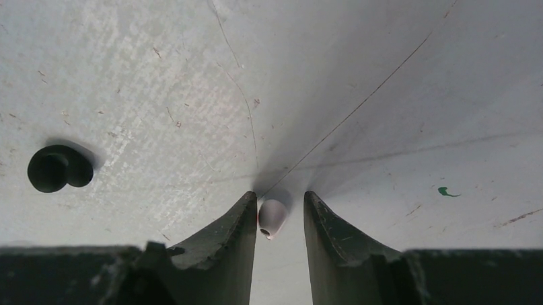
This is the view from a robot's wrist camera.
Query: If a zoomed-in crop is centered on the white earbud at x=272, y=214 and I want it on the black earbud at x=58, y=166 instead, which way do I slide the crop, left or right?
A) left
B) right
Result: A
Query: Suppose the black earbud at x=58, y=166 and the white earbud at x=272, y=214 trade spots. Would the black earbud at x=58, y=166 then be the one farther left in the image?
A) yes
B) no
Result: B
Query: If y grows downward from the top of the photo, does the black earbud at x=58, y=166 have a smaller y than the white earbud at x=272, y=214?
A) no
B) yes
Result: B
